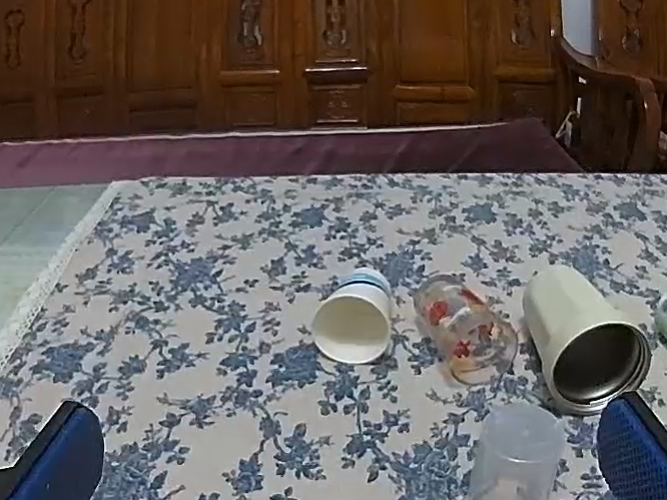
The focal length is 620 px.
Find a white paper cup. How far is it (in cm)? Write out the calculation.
Pixel: (351, 328)
Edges: (317, 312), (390, 318)
Size in the image = √((390 - 317)² + (318 - 312)²) = 73 px
True size ≈ 6.6 cm
Depth = focal length × true size / size in the image = 620 × 6.6 / 73 = 56.1 cm
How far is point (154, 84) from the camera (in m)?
1.56
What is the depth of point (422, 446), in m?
0.46
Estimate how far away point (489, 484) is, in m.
0.36
